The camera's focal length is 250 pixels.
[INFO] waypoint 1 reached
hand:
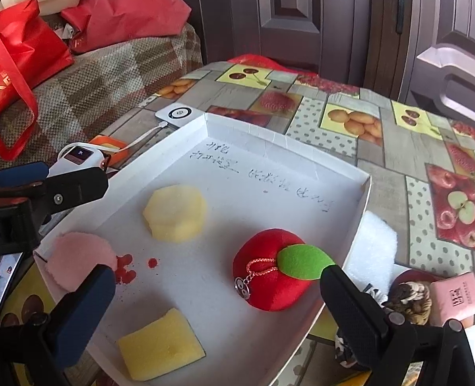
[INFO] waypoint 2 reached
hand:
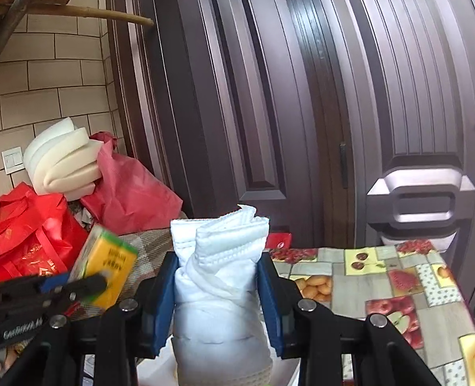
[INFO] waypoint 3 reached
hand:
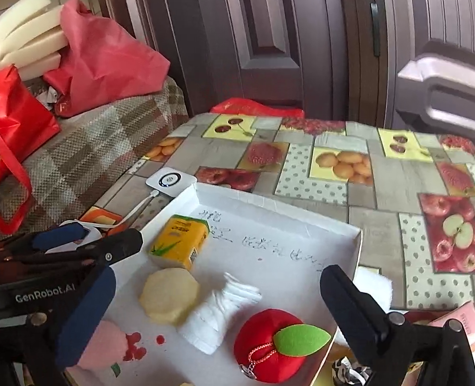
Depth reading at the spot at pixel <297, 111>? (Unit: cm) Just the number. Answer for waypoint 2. 85.0
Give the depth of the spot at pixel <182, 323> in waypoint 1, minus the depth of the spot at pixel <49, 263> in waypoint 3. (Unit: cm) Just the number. 6.3
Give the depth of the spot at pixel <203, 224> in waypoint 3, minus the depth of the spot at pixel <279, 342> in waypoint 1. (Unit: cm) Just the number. 14.5
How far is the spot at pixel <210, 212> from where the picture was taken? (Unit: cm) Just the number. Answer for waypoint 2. 109.4
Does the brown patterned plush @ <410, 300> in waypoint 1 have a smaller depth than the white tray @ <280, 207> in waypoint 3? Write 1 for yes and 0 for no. 1
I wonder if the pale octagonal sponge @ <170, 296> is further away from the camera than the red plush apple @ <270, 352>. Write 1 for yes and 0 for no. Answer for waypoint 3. 1
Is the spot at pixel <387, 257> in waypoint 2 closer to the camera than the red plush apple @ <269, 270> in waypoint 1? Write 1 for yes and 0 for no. 0
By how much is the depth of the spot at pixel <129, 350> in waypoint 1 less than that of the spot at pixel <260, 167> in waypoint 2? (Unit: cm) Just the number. 84.9
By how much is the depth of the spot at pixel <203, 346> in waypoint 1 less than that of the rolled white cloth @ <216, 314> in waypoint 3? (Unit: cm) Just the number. 3.9
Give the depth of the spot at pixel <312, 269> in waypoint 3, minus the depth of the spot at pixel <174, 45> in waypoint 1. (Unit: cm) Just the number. -28.9
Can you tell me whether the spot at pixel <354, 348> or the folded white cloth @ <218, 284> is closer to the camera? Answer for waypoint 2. spot at pixel <354, 348>
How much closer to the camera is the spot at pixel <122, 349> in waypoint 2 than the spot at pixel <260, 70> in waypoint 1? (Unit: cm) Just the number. 51.7
